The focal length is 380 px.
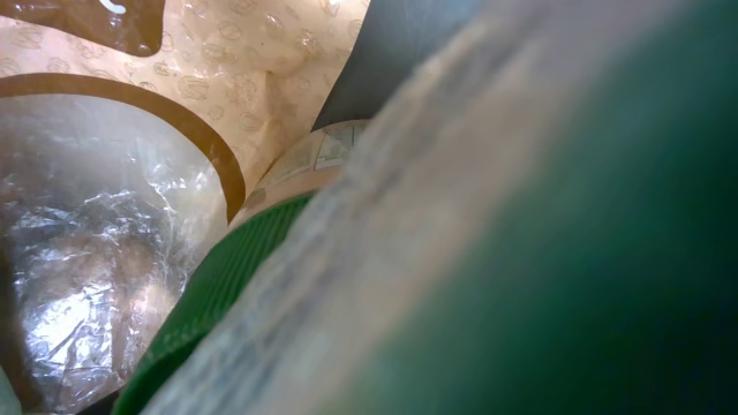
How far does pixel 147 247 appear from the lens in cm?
10.4

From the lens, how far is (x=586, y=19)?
0.327ft

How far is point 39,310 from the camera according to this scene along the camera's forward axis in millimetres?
94

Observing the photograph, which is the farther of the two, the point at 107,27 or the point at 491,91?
the point at 491,91

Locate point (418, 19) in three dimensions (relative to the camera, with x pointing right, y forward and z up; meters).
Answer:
(0.013, 0.098, 0.050)

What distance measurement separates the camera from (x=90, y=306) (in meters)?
0.099

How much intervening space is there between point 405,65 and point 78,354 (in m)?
0.118

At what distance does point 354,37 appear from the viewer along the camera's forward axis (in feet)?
0.313

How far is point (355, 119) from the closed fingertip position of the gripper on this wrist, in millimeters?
59

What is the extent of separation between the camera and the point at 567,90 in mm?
105

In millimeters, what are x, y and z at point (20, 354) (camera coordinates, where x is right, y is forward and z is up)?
(-88, 93, -37)

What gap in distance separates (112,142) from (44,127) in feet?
0.047

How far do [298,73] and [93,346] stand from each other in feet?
0.304

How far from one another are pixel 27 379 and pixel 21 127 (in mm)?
64

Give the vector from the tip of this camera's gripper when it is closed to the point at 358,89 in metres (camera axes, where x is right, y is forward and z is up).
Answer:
(-0.002, 0.008, 0.066)

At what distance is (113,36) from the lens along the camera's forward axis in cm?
8.6

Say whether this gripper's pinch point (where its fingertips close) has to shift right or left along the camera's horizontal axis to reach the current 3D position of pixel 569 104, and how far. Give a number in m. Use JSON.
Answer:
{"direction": "right", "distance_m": 0.057}

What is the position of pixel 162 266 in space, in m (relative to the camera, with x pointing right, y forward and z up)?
(-0.060, 0.107, -0.017)

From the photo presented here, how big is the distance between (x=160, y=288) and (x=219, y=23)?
0.074 m

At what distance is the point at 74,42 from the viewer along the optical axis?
0.279 feet

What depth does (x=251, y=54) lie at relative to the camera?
9.3cm

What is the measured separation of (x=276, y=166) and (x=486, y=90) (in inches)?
2.45
